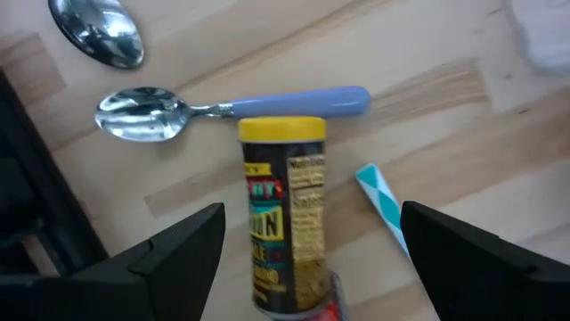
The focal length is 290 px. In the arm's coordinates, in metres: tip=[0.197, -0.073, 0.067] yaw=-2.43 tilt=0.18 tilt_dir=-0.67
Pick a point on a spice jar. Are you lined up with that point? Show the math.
Spice jar: pixel (284, 214)
Where the gripper would land: (310, 185)
Error right in the image ≈ -0.014 m
Error up in the image ≈ -0.014 m
Image right, in the arm's axes = (cos(yaw), sin(yaw)) = (cos(-2.43), sin(-2.43)) = (-0.757, -0.653)
Image up, in the arm's axes = (-sin(yaw), cos(yaw)) = (0.653, -0.757)
Move = error right × image right + error up × image up = -0.014 × (-0.757, -0.653) + (-0.014) × (0.653, -0.757) = (0.001, 0.020) m
New position = tip + move = (0.197, -0.073) + (0.001, 0.020) = (0.198, -0.053) m
Distance to move = √(0.001² + 0.020²) = 0.02002 m
Lined up (within 0.02 m)? 0.02002 ≥ 0.02, so no
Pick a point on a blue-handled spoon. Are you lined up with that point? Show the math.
Blue-handled spoon: pixel (231, 106)
Where the gripper would land: (310, 185)
Error right in the image ≈ -0.051 m
Error up in the image ≈ 0.042 m
Image right, in the arm's axes = (cos(yaw), sin(yaw)) = (cos(-2.43), sin(-2.43)) = (-0.757, -0.653)
Image up, in the arm's axes = (-sin(yaw), cos(yaw)) = (0.653, -0.757)
Move = error right × image right + error up × image up = -0.051 × (-0.757, -0.653) + 0.042 × (0.653, -0.757) = (0.066, 0.002) m
New position = tip + move = (0.197, -0.073) + (0.066, 0.002) = (0.263, -0.071) m
Distance to move = √(0.066² + 0.002²) = 0.066 m
Lined up (within 0.02 m)? 0.066 ≥ 0.02, so no
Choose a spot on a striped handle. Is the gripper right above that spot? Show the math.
Striped handle: pixel (378, 193)
Where the gripper would land: (310, 185)
Error right in the image ≈ 0.046 m
Error up in the image ≈ -0.014 m
Image right, in the arm's axes = (cos(yaw), sin(yaw)) = (cos(-2.43), sin(-2.43)) = (-0.757, -0.653)
Image up, in the arm's axes = (-sin(yaw), cos(yaw)) = (0.653, -0.757)
Move = error right × image right + error up × image up = 0.046 × (-0.757, -0.653) + (-0.014) × (0.653, -0.757) = (-0.044, -0.019) m
New position = tip + move = (0.197, -0.073) + (-0.044, -0.019) = (0.153, -0.092) m
Distance to move = √((-0.044)² + (-0.019)²) = 0.048 m
Lined up (within 0.02 m)? 0.048 ≥ 0.02, so no
